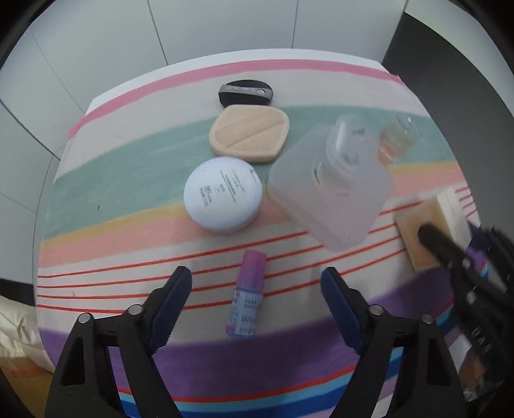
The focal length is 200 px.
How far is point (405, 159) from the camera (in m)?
0.16
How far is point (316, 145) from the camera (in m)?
0.12
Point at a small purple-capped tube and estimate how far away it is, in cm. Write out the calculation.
Position in the image: (246, 294)
Edge pixels: (234, 291), (263, 298)
Apparent size = √((263 - 234)² + (298 - 291)²) = 30 px
Real size ≈ 1.8 cm
Depth = focal length · real size / apparent size = 200 · 1.8 / 30 = 12.0 cm
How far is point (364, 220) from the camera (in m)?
0.13
